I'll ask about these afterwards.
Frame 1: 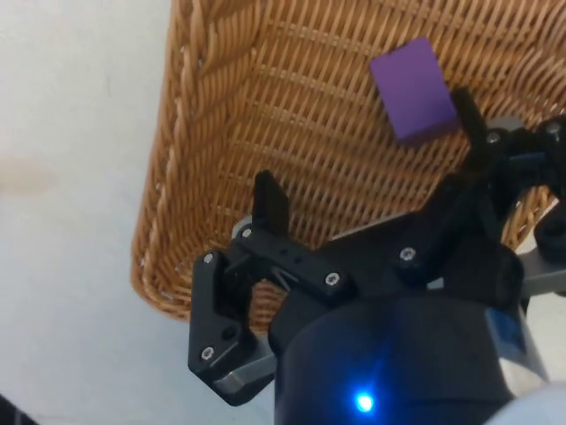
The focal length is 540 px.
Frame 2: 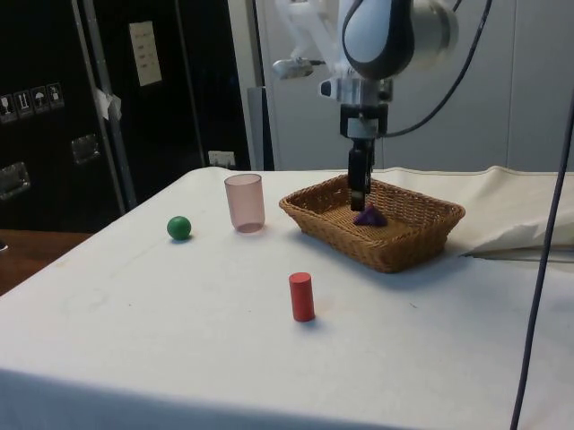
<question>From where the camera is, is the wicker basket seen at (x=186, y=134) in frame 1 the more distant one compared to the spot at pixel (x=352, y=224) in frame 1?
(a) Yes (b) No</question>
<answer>b</answer>
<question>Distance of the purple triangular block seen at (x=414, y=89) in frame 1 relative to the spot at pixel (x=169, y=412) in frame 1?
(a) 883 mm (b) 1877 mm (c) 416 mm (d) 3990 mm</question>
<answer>c</answer>
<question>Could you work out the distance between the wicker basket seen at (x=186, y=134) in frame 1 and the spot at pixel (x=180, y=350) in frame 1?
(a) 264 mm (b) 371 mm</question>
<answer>a</answer>
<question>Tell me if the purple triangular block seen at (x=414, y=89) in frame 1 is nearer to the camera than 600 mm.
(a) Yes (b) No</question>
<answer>a</answer>
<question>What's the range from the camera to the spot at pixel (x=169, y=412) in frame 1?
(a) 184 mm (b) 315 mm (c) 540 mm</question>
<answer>c</answer>
